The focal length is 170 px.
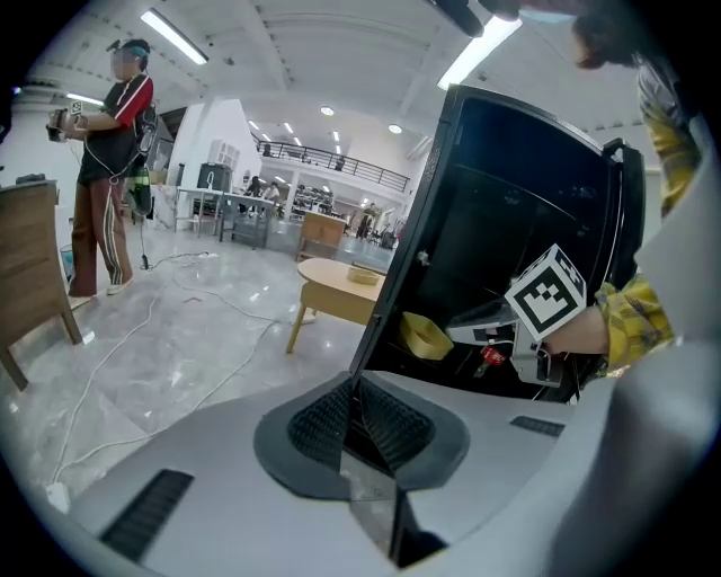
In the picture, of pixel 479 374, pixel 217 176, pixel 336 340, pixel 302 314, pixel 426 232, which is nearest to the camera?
pixel 426 232

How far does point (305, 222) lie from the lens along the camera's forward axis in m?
2.212

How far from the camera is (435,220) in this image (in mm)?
297

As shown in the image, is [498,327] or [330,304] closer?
[498,327]

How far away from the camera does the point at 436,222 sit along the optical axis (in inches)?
12.27

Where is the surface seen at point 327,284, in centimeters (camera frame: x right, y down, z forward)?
(-12.9, -1.6, 69.0)

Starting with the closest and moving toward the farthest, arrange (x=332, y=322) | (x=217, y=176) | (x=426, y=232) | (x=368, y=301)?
1. (x=426, y=232)
2. (x=368, y=301)
3. (x=332, y=322)
4. (x=217, y=176)

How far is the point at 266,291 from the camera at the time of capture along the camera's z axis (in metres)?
1.337

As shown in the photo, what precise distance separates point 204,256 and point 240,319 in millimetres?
1278

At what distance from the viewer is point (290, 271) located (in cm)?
193.6

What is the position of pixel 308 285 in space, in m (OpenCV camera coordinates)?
(-0.212, -0.011, 0.697)

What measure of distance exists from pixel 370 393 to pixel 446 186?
1.103ft

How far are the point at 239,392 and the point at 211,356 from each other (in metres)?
0.245

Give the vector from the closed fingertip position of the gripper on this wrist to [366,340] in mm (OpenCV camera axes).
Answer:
(9, 56, 235)

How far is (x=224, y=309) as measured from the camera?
37.28 inches

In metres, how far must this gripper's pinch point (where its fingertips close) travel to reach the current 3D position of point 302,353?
0.884

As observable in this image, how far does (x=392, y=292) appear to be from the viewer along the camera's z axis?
30.4 cm

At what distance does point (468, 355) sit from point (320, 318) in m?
1.040

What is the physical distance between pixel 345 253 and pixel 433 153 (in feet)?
7.819

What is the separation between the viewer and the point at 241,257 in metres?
1.840

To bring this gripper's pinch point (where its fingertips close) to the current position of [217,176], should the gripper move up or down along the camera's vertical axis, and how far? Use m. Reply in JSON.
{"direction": "up", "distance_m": 2.033}

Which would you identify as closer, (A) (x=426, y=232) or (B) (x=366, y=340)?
(A) (x=426, y=232)

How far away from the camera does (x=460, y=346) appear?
1.260 feet

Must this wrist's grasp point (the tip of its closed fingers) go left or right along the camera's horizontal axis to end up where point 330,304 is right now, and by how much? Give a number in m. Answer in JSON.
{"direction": "left", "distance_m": 0.124}

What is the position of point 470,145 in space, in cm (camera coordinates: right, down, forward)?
(21.6, -27.6, 23.6)

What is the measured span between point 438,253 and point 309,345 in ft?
2.787

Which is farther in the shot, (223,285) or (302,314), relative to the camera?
(223,285)
